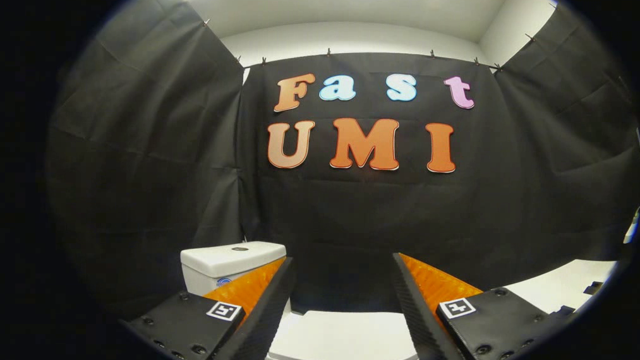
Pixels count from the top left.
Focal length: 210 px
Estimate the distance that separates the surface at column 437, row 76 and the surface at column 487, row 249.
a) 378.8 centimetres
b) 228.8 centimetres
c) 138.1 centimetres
c
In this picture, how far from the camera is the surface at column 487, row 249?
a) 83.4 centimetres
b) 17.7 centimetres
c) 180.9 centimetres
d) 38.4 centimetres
a
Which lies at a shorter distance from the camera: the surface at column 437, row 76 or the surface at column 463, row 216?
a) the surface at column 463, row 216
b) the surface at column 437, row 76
a
